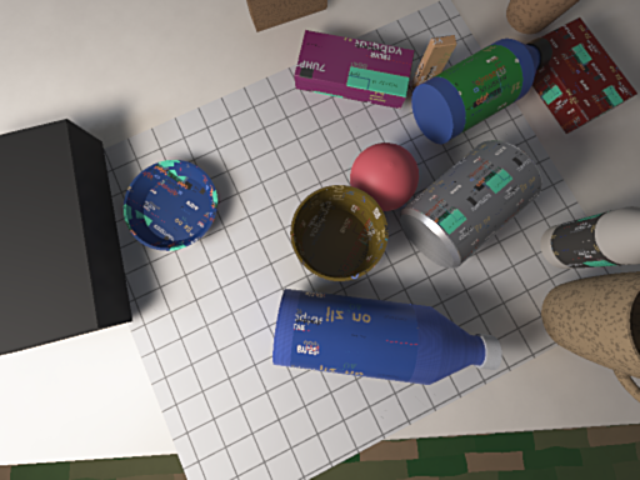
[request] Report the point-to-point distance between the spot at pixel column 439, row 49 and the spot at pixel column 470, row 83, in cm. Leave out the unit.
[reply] 4.5
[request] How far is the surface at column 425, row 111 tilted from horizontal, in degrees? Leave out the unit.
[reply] 90
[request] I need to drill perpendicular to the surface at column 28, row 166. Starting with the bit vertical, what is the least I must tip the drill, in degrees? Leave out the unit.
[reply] 0
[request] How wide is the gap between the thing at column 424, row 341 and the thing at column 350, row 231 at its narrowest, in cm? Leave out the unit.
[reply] 1.3
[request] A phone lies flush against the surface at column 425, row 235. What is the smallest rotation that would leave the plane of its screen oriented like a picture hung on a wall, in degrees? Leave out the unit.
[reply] 0
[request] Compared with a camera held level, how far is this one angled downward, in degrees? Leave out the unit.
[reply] 82
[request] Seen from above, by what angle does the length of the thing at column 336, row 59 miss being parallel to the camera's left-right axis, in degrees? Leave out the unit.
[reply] 12
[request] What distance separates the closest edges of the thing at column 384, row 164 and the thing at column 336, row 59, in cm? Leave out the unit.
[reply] 6.4
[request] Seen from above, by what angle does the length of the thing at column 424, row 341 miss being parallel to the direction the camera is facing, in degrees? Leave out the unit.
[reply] 82
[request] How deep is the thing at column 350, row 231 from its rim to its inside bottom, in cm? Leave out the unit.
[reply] 6.2
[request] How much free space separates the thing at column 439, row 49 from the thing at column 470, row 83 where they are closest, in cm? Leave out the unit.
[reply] 0.5
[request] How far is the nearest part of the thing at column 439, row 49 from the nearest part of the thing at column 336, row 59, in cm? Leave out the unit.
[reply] 0.7
